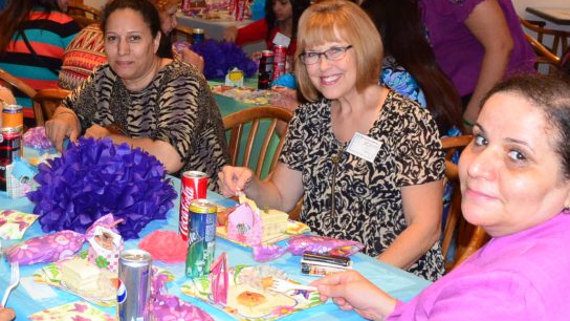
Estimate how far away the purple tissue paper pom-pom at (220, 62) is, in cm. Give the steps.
Edge pixels: (191, 46), (255, 71)
Real size: about 39.2 cm
Size in the image = sqrt((255 - 191)^2 + (71 - 46)^2) = 69 px
Focal length: about 890 px
Depth = focal length * real size / size in the image = 890 * 39.2 / 69 = 505.6 cm
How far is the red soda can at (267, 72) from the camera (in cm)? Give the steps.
Edge pixels: (266, 50), (265, 89)
Real size: about 21.0 cm
Size in the image = sqrt((266 - 265)^2 + (89 - 50)^2) = 39 px
Depth = focal length * real size / size in the image = 890 * 21.0 / 39 = 479.2 cm
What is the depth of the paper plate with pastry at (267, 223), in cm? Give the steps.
Edge pixels: (217, 232), (309, 229)
Real size: about 25.2 cm
Size in the image = sqrt((309 - 217)^2 + (232 - 229)^2) = 92 px
Depth = focal length * real size / size in the image = 890 * 25.2 / 92 = 243.8 cm
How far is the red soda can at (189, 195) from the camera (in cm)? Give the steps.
Edge pixels: (191, 170), (186, 239)
Real size: about 17.5 cm
Size in the image = sqrt((191 - 186)^2 + (239 - 170)^2) = 69 px
Depth = focal length * real size / size in the image = 890 * 17.5 / 69 = 225.7 cm
